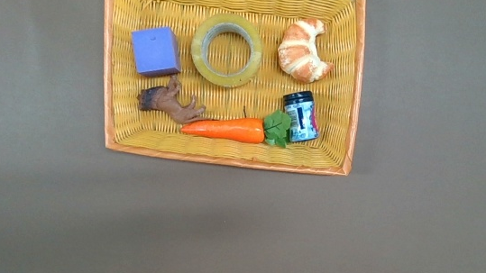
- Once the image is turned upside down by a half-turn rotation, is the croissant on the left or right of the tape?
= left
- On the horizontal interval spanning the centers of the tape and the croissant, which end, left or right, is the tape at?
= left
